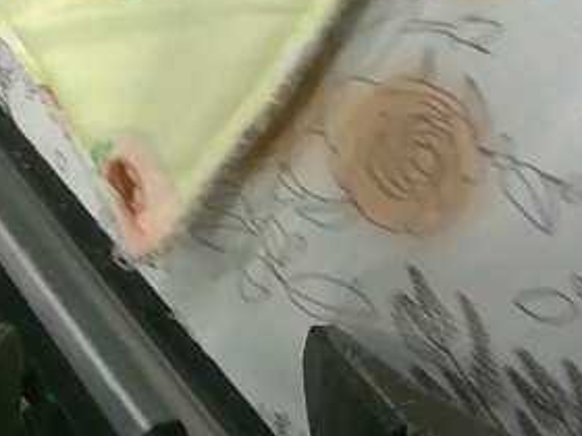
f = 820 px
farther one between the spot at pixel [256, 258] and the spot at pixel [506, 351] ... The spot at pixel [256, 258].
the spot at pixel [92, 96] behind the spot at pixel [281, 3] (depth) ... 1.2 in.
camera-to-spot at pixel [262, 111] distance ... 5.9 in.
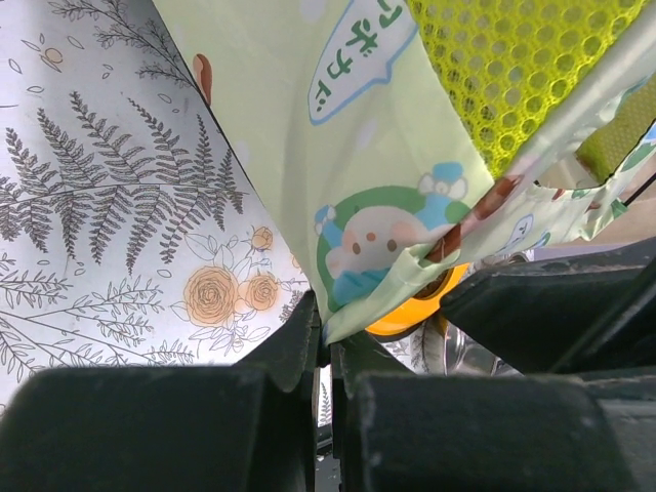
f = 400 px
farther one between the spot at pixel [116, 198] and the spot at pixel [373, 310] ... The spot at pixel [116, 198].
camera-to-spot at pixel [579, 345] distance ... 4.0 in.
